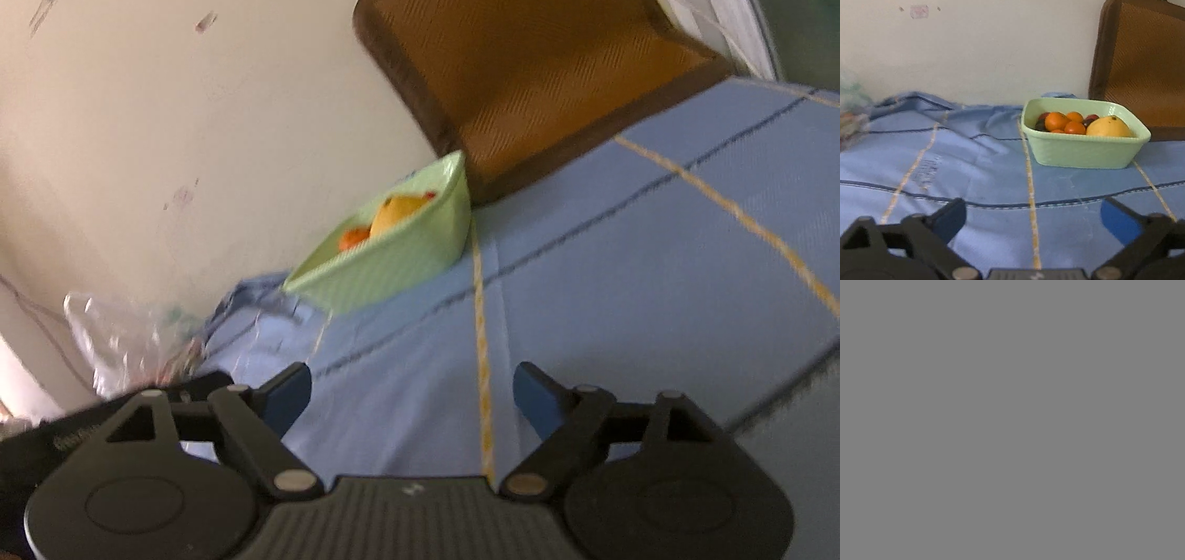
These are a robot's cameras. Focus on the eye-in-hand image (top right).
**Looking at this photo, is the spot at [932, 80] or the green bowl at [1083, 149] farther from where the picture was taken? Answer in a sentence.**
In terms of distance to the camera, between the spot at [932, 80] and the green bowl at [1083, 149] the larger belongs to the spot at [932, 80].

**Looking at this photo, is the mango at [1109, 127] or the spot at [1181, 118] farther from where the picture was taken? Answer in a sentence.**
In terms of distance to the camera, between the mango at [1109, 127] and the spot at [1181, 118] the larger belongs to the spot at [1181, 118].

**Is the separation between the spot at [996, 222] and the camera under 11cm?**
No

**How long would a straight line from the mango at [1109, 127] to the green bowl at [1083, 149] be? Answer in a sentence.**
The actual distance between the mango at [1109, 127] and the green bowl at [1083, 149] is close to 4.6cm.

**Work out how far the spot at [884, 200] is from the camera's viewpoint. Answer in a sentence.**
Relative to the camera, the spot at [884, 200] sits at a depth of 24.7cm.

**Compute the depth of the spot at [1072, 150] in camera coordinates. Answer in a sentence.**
The distance between the lens and the spot at [1072, 150] is 29.2cm.

